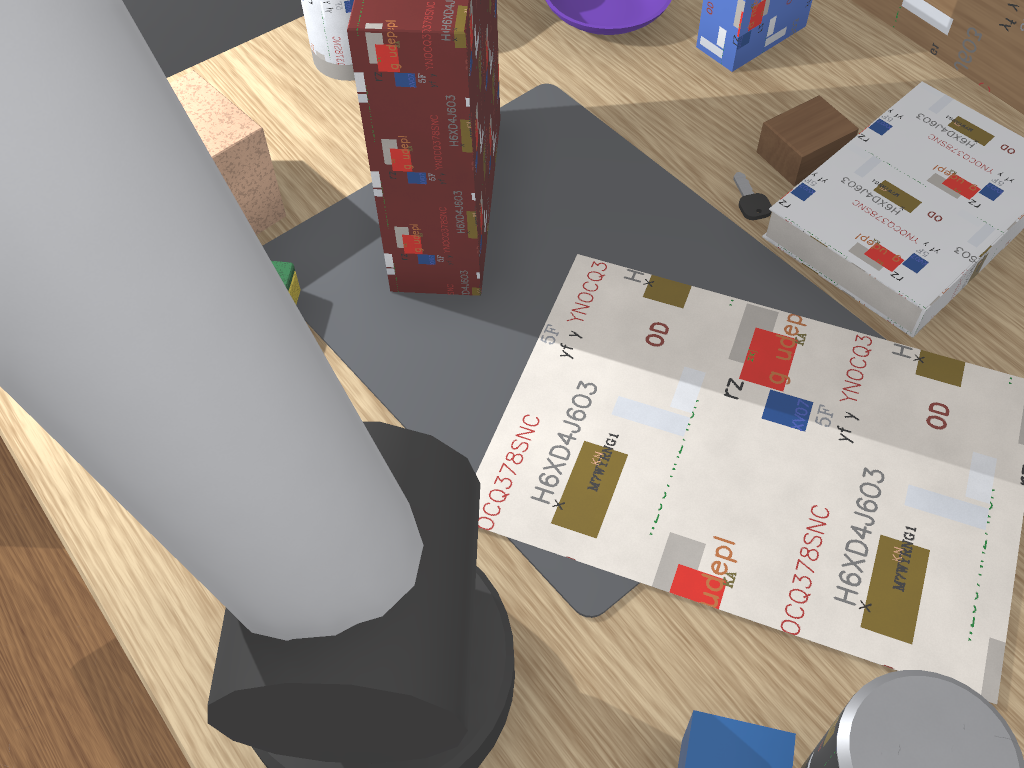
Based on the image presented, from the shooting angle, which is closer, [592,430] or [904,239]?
[592,430]

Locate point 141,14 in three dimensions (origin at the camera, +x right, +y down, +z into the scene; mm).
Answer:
(-296, -296, 879)

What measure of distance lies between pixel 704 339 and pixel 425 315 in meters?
0.177

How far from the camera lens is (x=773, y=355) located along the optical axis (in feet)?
2.230

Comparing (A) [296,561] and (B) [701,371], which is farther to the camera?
(B) [701,371]

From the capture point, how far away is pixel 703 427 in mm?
651

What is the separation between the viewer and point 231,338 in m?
0.298

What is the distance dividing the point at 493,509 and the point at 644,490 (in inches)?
3.42

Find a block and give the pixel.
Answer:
(804, 138)

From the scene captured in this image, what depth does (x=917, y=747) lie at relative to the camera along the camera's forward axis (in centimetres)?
43.8

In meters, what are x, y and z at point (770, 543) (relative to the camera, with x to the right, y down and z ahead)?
(0.143, 0.088, 0.608)

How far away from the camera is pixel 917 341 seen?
688 millimetres

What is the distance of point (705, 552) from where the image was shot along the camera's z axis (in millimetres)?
605

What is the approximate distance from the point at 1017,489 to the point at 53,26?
0.569 m

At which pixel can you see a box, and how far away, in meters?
(429, 134), 0.597 meters

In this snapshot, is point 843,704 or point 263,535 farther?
point 843,704

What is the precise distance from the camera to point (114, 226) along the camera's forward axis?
0.252 meters

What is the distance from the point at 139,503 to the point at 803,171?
1.821 ft

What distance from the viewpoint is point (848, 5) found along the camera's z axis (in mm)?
876
